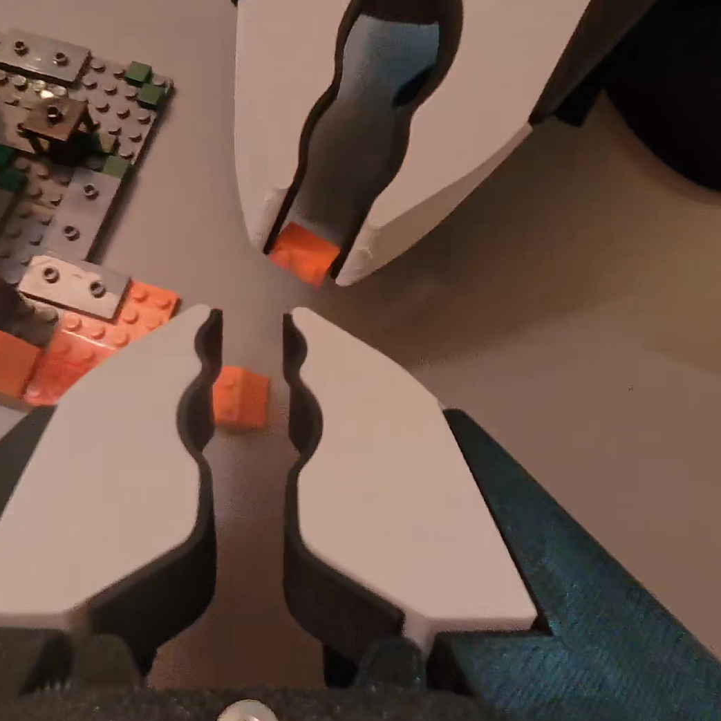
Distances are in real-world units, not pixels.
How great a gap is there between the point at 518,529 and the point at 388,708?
3.3 cm

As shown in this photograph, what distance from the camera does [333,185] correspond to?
198mm

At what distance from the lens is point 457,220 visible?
0.20 meters

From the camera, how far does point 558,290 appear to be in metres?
0.20

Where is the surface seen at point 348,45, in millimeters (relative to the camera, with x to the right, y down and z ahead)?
(-7, -123, 218)

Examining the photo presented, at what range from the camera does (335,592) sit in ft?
0.23

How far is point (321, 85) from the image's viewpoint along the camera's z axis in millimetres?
124

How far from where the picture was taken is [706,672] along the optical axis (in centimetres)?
16.5

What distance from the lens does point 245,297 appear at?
0.589 ft

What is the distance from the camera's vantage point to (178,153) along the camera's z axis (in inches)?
7.51

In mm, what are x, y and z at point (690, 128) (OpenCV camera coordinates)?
(109, -80, 214)

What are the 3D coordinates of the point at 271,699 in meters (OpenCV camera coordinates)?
(-0.009, 0.031, 0.052)

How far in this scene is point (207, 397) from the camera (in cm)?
9.8
